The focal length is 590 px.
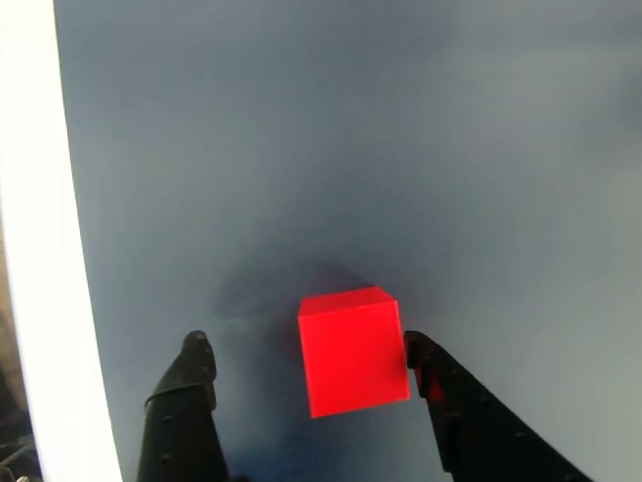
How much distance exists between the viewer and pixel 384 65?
15.5cm

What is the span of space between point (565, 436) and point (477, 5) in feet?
0.43

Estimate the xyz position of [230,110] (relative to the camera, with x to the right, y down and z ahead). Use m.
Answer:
(-0.025, -0.035, 0.156)

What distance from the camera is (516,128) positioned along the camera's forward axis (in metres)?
0.15

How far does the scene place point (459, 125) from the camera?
15.6cm

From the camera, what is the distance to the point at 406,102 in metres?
0.15

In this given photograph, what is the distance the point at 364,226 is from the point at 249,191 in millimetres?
32

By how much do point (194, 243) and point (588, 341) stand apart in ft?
0.38

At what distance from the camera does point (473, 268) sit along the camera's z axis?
15.8 cm

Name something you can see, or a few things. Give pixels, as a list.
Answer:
- cube (354, 352)

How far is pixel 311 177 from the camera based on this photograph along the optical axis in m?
0.16

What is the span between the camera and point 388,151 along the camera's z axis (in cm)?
15.6

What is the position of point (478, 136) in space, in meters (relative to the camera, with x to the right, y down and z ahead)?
(0.043, -0.029, 0.156)

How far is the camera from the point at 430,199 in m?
0.16
